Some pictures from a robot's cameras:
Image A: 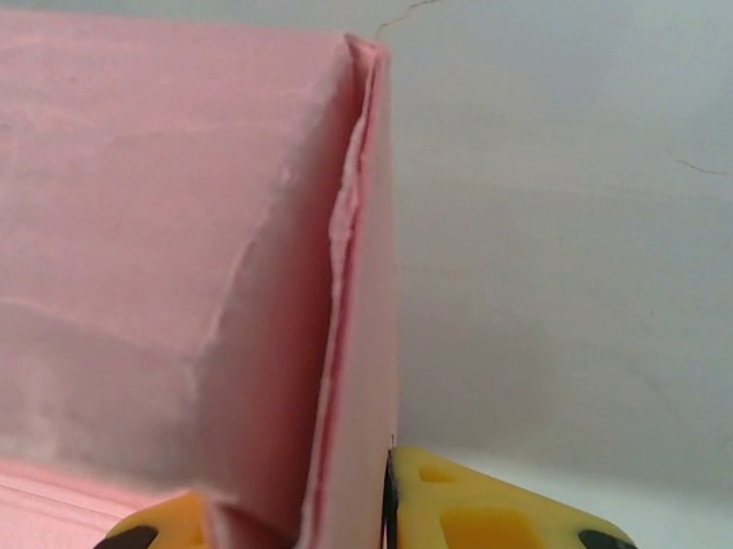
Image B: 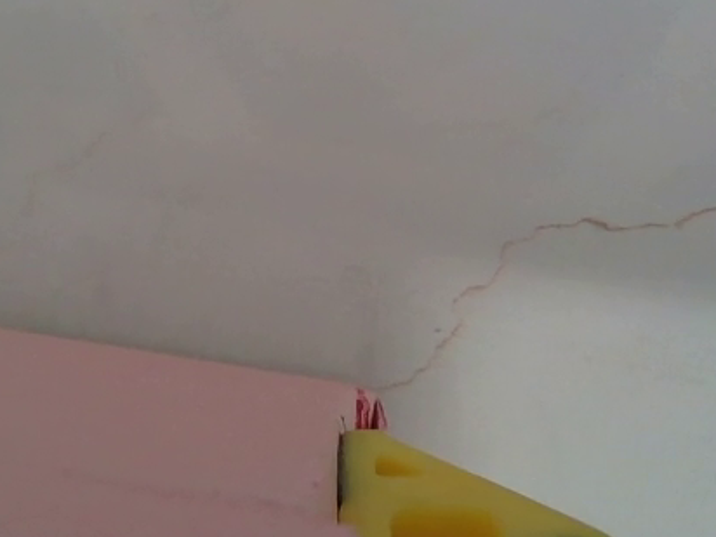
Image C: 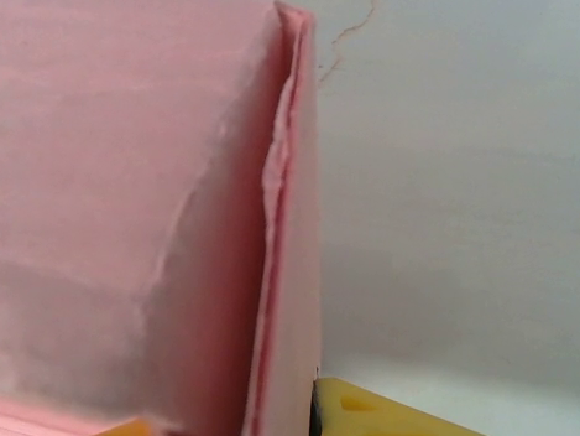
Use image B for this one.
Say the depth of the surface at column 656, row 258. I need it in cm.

19.9

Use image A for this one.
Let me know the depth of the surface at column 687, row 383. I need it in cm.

12.8

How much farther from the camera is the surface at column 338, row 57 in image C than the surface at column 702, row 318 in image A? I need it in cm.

3.5

